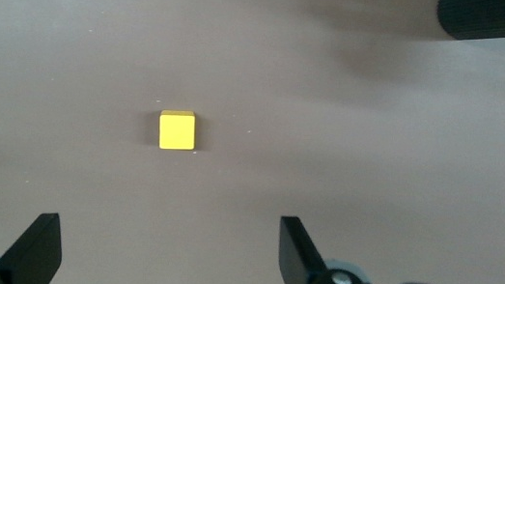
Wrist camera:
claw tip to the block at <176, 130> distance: 38 cm
